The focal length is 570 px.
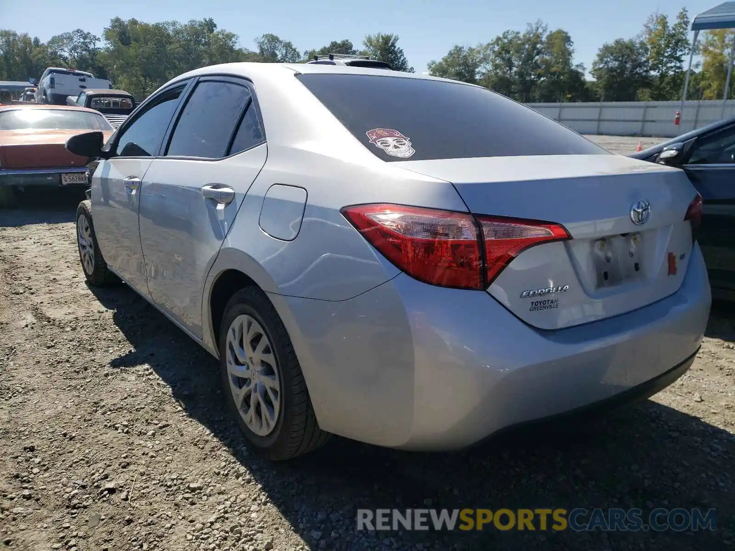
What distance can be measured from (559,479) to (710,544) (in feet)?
1.77

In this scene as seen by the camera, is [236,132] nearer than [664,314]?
No

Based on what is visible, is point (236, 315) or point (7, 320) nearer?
point (236, 315)

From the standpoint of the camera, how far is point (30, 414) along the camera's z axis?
2.81 metres

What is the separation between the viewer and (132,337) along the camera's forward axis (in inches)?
148

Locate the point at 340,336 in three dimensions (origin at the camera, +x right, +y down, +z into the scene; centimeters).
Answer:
(-9, 20, 182)

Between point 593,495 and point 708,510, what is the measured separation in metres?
0.40

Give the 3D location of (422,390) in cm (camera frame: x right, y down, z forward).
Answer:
(16, 34, 167)

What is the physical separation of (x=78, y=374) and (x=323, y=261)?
213cm

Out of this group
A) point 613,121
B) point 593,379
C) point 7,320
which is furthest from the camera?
point 613,121

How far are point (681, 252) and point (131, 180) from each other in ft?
9.54

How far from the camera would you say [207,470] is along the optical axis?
237 centimetres

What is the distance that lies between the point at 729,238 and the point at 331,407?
3127 mm

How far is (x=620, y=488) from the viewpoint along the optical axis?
2.23 metres

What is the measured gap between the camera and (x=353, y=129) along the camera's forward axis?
6.93 ft

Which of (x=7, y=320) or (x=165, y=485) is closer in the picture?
(x=165, y=485)

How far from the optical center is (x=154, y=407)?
9.46 ft

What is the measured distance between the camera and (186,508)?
2.15 meters

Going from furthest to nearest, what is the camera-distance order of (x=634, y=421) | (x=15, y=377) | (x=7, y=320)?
1. (x=7, y=320)
2. (x=15, y=377)
3. (x=634, y=421)

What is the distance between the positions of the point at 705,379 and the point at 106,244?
12.9 feet

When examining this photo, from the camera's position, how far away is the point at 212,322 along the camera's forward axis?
104 inches

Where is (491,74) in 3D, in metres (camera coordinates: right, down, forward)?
(17.58, -28.43, 79.94)

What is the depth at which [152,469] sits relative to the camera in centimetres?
237
